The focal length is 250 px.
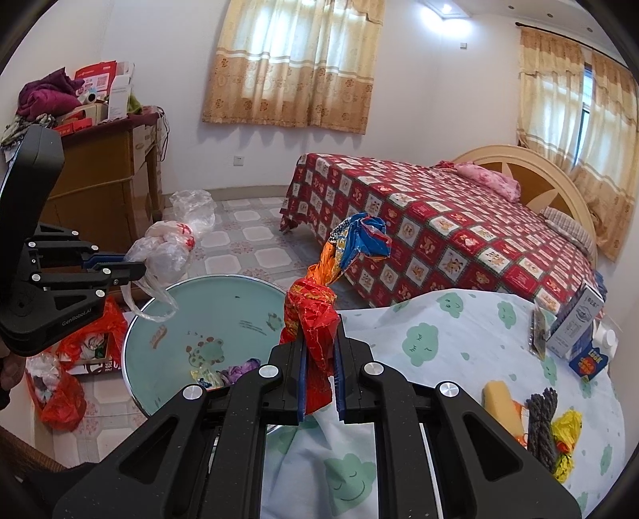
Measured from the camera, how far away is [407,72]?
6.515 feet

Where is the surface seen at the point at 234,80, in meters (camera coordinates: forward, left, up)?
(1.410, 0.614, 1.367)

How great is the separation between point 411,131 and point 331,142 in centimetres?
109.6

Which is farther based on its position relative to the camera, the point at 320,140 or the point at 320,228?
the point at 320,140

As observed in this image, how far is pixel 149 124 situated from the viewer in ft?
2.815

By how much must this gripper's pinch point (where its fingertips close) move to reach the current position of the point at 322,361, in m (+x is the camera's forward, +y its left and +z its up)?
(-0.031, -0.001, -0.005)

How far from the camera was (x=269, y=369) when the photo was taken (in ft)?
0.250

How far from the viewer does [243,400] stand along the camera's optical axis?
0.203 feet

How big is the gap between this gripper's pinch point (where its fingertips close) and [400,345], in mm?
160

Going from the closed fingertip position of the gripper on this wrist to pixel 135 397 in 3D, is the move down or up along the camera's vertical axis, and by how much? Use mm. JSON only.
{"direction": "down", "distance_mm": 82}

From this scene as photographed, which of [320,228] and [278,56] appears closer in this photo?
[320,228]

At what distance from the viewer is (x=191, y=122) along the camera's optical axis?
1500mm

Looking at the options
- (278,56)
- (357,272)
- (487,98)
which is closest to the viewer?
(357,272)

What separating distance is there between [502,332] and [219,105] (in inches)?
79.24

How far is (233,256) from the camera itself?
1.368 metres

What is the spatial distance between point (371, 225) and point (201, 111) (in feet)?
6.421

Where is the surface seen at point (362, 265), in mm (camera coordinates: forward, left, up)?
(1002, -189, -13)

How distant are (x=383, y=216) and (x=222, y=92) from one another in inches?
61.10

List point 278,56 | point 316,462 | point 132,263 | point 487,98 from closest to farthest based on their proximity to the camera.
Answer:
point 316,462 → point 132,263 → point 278,56 → point 487,98

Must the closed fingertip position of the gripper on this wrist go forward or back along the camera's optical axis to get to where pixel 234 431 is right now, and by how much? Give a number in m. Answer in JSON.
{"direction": "back", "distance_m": 0.079}

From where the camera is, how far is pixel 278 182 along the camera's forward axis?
7.213 feet

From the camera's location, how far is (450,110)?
2.168 m

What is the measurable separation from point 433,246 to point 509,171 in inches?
82.02

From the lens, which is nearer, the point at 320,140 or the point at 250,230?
the point at 250,230

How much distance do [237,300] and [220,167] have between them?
1870mm

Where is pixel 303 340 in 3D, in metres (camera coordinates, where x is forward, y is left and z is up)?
(0.099, 0.005, -0.032)

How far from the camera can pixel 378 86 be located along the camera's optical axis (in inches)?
77.94
